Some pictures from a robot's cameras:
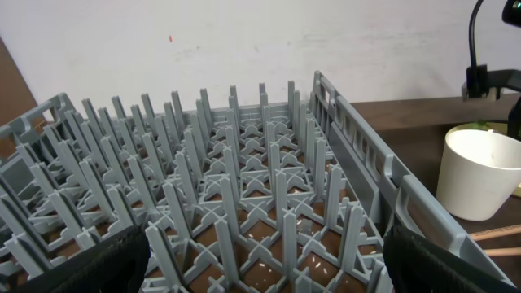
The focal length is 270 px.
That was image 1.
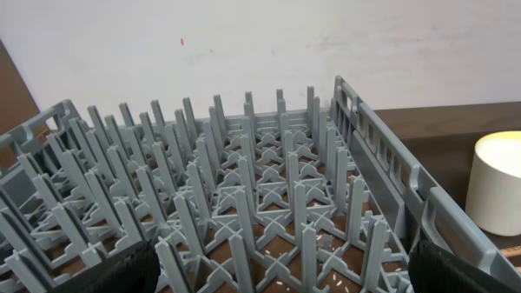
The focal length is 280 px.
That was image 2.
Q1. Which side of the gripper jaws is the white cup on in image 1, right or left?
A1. right

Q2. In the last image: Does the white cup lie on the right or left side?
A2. right

